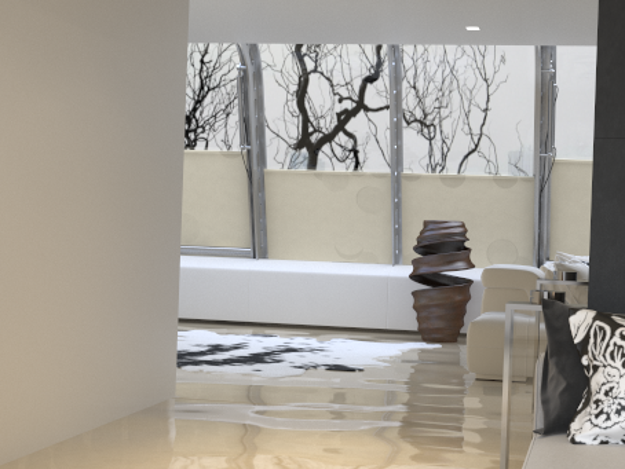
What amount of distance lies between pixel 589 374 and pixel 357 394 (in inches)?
165

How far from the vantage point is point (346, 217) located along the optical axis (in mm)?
13471

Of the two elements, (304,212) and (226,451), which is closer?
(226,451)

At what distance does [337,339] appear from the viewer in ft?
40.0

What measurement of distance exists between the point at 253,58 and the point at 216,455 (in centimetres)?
760

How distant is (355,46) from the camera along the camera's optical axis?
12.8 m

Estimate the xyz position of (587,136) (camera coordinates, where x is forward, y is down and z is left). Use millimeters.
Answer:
(12646, -1022, -2871)

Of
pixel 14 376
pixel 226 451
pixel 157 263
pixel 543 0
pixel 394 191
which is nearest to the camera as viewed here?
pixel 14 376

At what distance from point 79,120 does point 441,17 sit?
4348 mm

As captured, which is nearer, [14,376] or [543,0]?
[14,376]

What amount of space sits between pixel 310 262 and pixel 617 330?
915cm

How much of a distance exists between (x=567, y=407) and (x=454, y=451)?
6.72ft

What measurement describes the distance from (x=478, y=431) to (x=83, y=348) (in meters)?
2.31

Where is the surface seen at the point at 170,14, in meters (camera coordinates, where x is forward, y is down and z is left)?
(7.73, -1.39, 0.90)

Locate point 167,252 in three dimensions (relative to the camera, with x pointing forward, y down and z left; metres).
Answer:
(7.85, 0.11, 0.93)

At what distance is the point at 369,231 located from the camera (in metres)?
13.5

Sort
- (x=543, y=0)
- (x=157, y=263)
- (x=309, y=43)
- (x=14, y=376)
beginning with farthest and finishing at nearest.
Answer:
(x=309, y=43) > (x=543, y=0) > (x=157, y=263) > (x=14, y=376)

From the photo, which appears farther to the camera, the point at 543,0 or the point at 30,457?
the point at 543,0

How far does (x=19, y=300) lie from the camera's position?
19.4ft

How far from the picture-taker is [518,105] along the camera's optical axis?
12724 mm

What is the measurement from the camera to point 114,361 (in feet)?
23.3

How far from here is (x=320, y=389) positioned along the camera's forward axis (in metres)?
8.63

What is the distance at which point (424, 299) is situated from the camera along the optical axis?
12.2m
